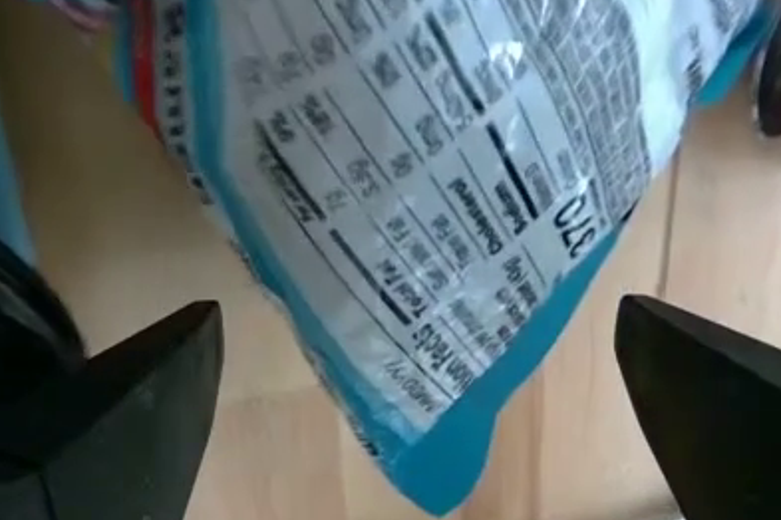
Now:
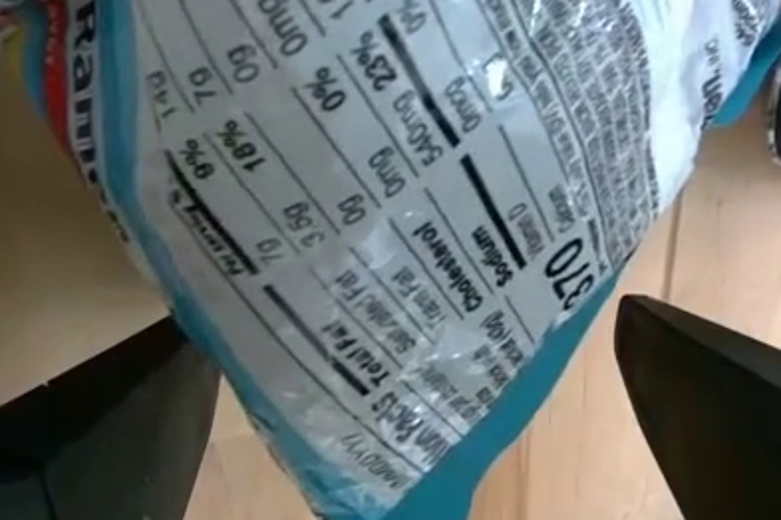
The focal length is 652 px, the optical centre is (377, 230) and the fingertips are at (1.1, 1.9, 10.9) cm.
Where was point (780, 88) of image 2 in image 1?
[761, 71]
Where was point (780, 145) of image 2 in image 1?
[763, 122]
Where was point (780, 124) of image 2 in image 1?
[762, 103]
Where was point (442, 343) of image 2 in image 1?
[470, 282]
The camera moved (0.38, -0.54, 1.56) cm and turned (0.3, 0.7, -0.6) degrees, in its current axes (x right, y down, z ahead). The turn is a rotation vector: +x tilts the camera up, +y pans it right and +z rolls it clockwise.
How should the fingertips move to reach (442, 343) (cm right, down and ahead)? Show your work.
In image 1: (470, 282)
Lens distortion: small
With the camera's turn undone = (470, 282) rotated by (-0.3, -0.7, 0.6) degrees = (461, 286)
Disparity in y = 286 − 343 = -57 px
Pixels from centre = 286 − 230 = 56 px
Depth = (focal length × move down − pixels from centre × move ahead) / disparity = (652 × (-0.54) − 56 × 1.56) / (-57) = (-352.08 − 87.36) / (-57) = -439.44 / (-57) = 7.7 cm
Right of the camera = (x − centre x) × depth / focal length = (442 − 377) × 7.7 / 652 = 0.8 cm
Down from the camera = (y − centre y) × depth / focal length = (343 − 230) × 7.7 / 652 = 1.3 cm
Offset = (right, down, depth) − fingertips = (0.8, 1.3, 7.7) − (1.1, 1.9, 10.9) = (-0.3, -0.6, -3.2) cm
Would closing now pinch that exact spot? maybe
